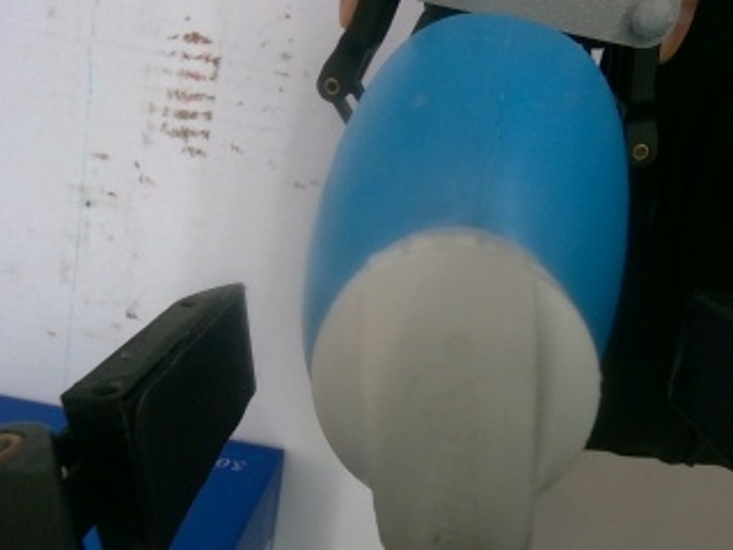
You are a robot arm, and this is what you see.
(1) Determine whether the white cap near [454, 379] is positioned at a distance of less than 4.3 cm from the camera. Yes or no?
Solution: no
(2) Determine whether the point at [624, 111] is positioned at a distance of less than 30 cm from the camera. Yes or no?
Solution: yes
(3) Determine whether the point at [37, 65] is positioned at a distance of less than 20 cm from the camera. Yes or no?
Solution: no
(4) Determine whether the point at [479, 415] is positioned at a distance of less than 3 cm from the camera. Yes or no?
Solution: no
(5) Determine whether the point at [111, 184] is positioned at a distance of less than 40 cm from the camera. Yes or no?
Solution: yes
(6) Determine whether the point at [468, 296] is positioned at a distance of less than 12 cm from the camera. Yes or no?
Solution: yes
